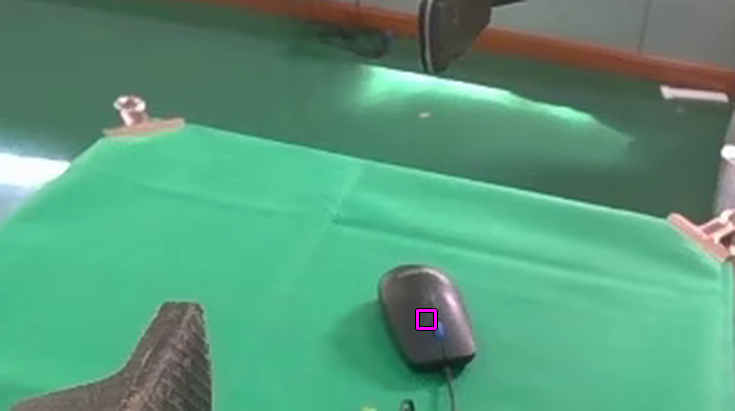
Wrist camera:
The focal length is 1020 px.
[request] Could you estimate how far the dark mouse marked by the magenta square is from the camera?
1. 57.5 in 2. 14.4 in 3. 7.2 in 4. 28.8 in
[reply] 4.
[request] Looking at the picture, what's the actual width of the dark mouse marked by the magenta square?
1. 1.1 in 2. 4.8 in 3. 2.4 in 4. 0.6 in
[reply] 3.
